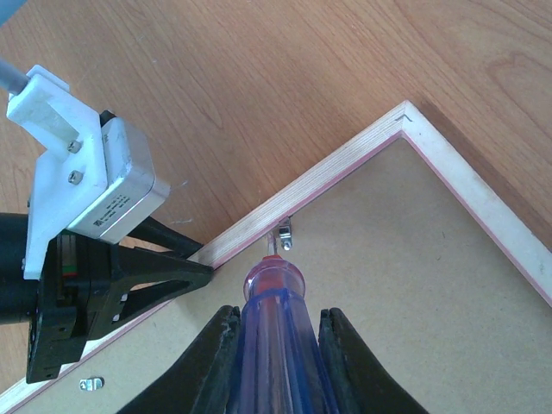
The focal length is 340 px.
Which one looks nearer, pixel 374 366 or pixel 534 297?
pixel 374 366

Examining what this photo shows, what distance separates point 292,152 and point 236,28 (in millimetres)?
129

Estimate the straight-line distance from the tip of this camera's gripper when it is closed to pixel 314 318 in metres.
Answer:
0.133

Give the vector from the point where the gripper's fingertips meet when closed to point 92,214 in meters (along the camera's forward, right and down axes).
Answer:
(0.042, -0.076, -0.029)

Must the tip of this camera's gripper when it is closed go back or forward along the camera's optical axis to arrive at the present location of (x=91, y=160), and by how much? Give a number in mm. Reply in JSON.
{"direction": "forward", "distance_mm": 37}

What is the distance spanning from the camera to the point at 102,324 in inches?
7.21

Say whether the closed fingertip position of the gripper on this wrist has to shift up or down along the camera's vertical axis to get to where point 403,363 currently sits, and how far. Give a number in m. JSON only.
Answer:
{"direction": "down", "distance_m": 0.061}

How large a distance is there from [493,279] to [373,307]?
0.070 metres

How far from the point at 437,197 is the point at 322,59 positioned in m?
0.134

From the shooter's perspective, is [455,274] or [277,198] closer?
[455,274]

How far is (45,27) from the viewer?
0.380 meters

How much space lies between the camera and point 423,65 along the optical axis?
231 millimetres

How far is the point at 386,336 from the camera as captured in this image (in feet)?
0.669

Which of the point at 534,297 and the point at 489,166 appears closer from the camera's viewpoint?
the point at 534,297

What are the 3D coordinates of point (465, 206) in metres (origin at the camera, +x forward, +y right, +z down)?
(0.204, 0.115, 0.001)

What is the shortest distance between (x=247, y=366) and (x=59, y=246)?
140 millimetres

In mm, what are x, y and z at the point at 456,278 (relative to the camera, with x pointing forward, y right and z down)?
(198, 107, 43)

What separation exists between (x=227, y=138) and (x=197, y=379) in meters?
0.233

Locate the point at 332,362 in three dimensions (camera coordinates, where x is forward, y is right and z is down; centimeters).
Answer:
(6.3, 1.1, 2.9)

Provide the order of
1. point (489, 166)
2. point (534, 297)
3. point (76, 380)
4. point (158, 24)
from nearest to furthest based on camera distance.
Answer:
point (534, 297) → point (489, 166) → point (76, 380) → point (158, 24)

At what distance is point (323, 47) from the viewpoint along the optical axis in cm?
25.9

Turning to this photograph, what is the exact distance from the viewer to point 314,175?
9.22 inches

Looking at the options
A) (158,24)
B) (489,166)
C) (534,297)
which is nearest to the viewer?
(534,297)

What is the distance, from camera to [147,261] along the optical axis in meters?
0.189

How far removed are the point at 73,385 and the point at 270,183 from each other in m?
0.230

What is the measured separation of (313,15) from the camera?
0.876 ft

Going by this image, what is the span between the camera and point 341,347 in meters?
0.064
